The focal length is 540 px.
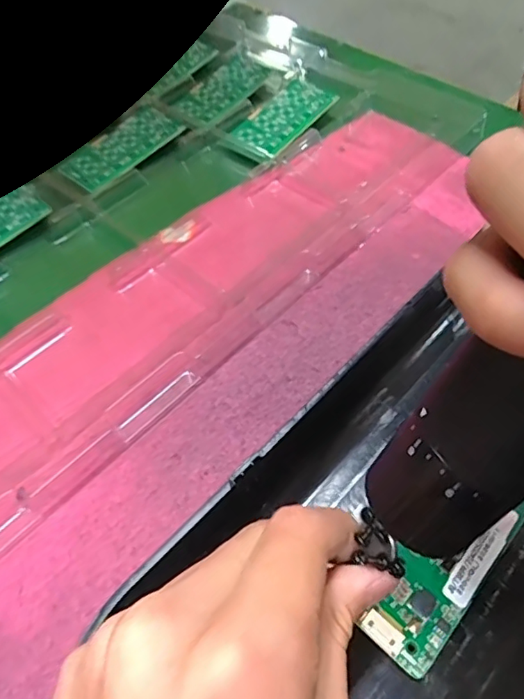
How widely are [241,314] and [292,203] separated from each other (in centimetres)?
10.7

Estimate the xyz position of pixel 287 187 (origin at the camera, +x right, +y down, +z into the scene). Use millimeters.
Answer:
(18, -116, 383)

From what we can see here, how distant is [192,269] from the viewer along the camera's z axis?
0.337 meters

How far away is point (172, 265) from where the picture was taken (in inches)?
13.37

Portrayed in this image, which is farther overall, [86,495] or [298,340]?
[298,340]

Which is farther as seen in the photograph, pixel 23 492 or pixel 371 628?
pixel 23 492

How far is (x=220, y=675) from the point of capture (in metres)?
0.101

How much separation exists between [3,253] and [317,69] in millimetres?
292

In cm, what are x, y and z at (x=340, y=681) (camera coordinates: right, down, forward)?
(2.1, 8.8, 14.1)

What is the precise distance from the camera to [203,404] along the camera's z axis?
28.1 centimetres

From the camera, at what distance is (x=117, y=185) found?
1.238 feet

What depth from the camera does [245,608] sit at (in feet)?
0.367

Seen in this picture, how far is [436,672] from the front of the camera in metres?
0.203

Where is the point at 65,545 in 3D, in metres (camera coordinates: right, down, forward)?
(-0.087, 0.087, 0.238)

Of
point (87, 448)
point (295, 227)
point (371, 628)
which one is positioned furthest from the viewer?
point (295, 227)

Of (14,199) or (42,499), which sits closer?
(42,499)

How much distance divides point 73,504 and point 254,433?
9.2cm

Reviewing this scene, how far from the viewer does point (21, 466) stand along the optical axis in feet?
0.853

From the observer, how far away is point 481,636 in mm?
209

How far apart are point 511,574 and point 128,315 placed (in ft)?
0.769

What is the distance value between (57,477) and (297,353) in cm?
13.9

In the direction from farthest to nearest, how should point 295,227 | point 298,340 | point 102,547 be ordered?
1. point 295,227
2. point 298,340
3. point 102,547

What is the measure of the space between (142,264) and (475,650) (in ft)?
0.884
